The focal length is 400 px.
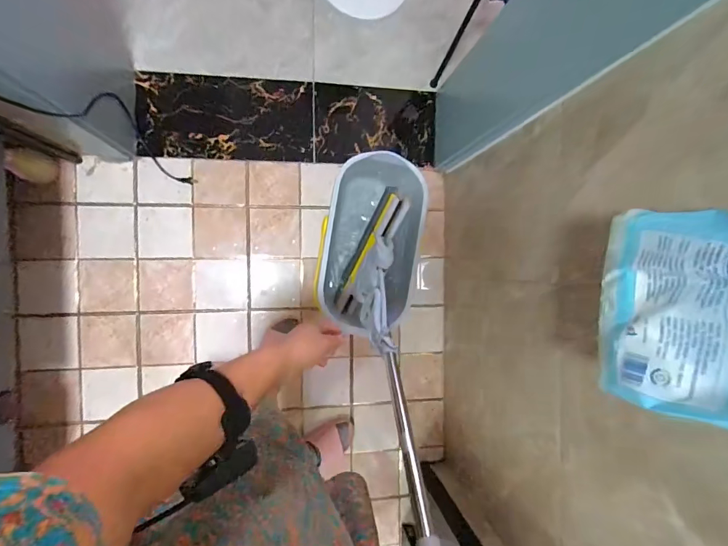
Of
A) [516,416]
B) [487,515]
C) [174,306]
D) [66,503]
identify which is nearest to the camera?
[66,503]

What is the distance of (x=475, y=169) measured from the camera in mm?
1031

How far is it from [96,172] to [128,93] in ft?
0.739

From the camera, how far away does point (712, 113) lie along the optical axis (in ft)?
1.486

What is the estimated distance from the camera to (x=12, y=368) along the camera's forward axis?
101.2 centimetres

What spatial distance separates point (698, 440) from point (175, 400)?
537 mm

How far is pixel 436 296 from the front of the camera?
125.6 cm

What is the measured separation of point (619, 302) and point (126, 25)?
124.6cm

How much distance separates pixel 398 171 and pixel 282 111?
0.414 metres

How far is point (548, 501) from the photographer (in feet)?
2.523

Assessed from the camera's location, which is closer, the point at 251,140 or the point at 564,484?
the point at 564,484

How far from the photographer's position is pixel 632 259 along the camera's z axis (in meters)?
0.431

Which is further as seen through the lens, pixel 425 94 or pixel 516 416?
pixel 425 94

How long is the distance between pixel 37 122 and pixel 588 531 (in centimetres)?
138.3

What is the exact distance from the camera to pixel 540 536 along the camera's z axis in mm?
794

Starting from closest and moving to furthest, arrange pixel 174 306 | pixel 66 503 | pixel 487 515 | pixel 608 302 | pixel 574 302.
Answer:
pixel 66 503, pixel 608 302, pixel 574 302, pixel 487 515, pixel 174 306

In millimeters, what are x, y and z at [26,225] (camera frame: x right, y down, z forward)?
(-856, -120, 1009)

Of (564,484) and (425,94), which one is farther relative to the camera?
(425,94)

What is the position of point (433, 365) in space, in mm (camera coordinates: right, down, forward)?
(213, 284, 1217)

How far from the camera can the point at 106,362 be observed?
1104 millimetres

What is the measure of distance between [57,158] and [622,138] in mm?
1234

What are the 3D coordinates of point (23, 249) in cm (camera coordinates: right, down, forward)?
(-87.0, -6.0, 101.4)

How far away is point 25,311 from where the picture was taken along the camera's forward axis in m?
1.026
